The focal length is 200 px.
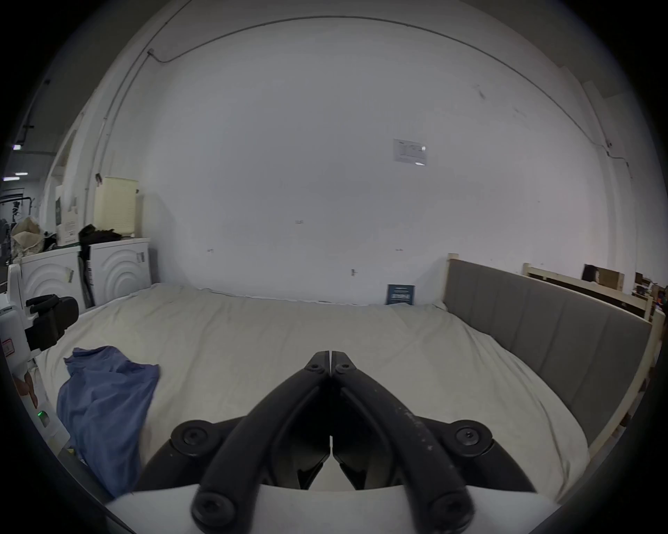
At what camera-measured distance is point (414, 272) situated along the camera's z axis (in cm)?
117.4

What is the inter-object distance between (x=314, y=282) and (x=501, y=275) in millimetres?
990

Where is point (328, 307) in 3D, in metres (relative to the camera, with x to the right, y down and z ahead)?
(-0.030, 0.216, 1.050)

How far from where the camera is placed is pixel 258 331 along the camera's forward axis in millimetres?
703

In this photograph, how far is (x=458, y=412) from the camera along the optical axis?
32.4 cm

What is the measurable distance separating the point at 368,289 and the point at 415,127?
1.12 meters

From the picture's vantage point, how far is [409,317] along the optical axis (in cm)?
92.6

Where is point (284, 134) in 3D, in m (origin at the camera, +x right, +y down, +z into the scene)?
(-0.322, -0.861, 1.066)

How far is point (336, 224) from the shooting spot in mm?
1151

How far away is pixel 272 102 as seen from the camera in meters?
1.02

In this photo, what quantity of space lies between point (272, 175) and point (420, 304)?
1254mm

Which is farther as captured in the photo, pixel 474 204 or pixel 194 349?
pixel 474 204

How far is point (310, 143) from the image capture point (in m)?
1.07

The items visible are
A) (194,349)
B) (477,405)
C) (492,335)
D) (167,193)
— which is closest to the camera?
(477,405)

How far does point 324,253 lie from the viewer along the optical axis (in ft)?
3.87

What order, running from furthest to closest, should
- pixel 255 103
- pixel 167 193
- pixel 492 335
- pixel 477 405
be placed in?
pixel 167 193 → pixel 255 103 → pixel 492 335 → pixel 477 405

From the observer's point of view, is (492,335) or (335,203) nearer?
(492,335)

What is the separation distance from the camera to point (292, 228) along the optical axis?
1.16 meters

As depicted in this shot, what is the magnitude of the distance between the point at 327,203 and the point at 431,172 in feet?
2.31

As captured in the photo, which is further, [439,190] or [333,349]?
[439,190]

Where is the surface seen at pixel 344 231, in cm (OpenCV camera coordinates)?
(5.9, -21.6, 115.5)

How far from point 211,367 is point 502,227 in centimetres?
181.8

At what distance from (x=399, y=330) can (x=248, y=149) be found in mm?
1385
